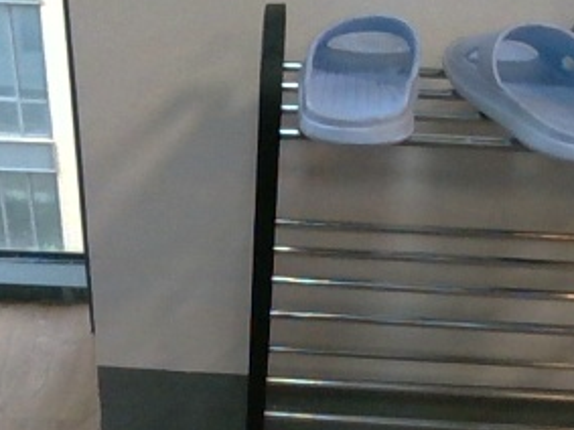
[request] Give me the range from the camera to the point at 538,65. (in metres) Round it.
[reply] The camera is 0.65 metres from the point at 538,65.
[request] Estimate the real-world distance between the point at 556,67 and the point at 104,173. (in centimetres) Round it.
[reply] Best guess: 43 centimetres.
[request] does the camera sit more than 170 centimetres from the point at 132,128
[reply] No.
